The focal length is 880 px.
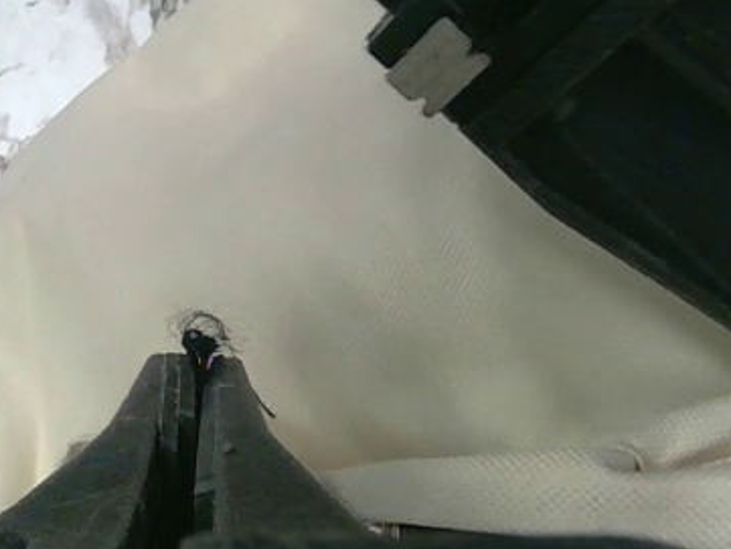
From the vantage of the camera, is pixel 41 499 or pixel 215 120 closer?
pixel 41 499

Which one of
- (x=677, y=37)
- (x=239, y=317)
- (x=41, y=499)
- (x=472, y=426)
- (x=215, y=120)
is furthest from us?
(x=215, y=120)

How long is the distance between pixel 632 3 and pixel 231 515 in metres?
0.068

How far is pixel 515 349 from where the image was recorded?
177 mm

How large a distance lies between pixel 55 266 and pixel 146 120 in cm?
4.8

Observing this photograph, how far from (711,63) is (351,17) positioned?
0.425 ft

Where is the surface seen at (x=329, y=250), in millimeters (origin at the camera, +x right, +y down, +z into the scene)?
(-9, -5, 198)

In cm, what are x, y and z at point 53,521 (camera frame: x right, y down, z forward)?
(-2.8, 2.2, 7.6)

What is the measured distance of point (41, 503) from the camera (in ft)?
0.265

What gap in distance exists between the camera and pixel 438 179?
19.4 cm

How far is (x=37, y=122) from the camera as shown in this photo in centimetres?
35.7

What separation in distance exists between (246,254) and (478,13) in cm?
12.6

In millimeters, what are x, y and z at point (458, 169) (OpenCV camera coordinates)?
(19, -23, 194)

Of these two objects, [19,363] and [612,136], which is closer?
[612,136]

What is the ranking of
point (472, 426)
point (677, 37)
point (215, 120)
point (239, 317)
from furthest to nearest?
1. point (215, 120)
2. point (239, 317)
3. point (472, 426)
4. point (677, 37)

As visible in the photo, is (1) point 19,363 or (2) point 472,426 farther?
(1) point 19,363

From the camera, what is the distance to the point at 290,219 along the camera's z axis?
20.5cm

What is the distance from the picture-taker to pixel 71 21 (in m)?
0.370

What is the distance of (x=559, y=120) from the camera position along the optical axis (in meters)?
0.116

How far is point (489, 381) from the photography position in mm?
177

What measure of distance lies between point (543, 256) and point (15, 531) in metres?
0.128

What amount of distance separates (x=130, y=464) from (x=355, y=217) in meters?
0.113

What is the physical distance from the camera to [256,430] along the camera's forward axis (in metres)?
0.106
